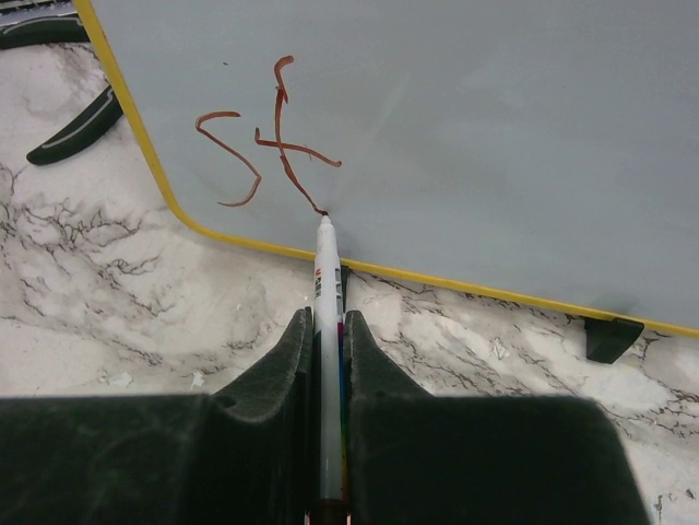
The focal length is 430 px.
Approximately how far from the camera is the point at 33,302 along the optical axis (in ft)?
0.794

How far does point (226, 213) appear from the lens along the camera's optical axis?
21.3cm

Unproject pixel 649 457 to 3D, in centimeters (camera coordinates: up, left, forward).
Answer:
(-9.3, -14.4, 20.5)

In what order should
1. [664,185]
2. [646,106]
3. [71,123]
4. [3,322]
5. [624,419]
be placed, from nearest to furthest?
[646,106] → [664,185] → [624,419] → [3,322] → [71,123]

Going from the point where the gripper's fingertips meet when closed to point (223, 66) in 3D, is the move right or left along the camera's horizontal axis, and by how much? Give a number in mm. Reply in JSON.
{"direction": "left", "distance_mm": 39}

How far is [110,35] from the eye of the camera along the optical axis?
146 millimetres

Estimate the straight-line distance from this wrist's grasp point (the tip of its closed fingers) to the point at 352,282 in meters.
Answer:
0.092

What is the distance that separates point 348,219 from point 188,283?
107 mm

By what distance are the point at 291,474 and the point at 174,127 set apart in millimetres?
151

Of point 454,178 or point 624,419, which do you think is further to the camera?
point 624,419

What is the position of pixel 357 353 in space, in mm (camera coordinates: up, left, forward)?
(-21, -1, 104)

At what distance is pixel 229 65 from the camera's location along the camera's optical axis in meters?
0.146

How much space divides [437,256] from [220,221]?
11.1cm

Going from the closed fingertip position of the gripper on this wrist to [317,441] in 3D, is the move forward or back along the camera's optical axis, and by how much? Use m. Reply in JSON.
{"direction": "back", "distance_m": 0.052}

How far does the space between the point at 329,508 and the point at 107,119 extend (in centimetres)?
28.6

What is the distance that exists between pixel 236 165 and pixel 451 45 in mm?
101

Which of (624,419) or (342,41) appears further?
(624,419)

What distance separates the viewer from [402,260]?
214 millimetres

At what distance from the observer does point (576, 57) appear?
121mm

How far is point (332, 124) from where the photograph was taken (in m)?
0.158

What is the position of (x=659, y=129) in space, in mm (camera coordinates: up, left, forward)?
(42, -96, 132)

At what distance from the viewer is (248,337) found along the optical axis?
0.759 ft

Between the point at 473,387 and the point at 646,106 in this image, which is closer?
the point at 646,106

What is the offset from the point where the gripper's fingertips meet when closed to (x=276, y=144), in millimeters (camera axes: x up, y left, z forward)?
(68, 25, 22)

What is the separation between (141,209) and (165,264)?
0.041m

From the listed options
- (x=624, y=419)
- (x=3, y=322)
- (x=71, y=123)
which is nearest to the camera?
(x=624, y=419)

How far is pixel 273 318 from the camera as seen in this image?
235mm
